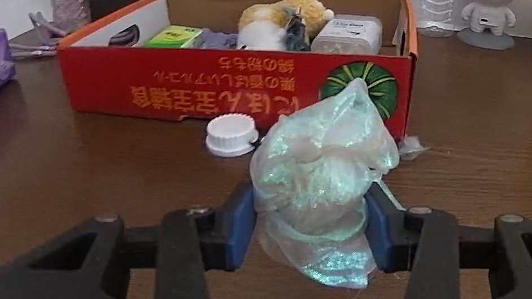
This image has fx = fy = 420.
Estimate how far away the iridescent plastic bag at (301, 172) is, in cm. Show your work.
Physical span ~ 3.7 cm
Edge pixels: (251, 161), (369, 187)
Span in pixels = sqrt((369 - 251)**2 + (187 - 161)**2) = 121 px
Depth = focal length * physical span / span in pixels = 420 * 3.7 / 121 = 12.8 cm
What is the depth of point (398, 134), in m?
0.314
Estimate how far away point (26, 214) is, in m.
0.234
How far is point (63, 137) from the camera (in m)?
0.328
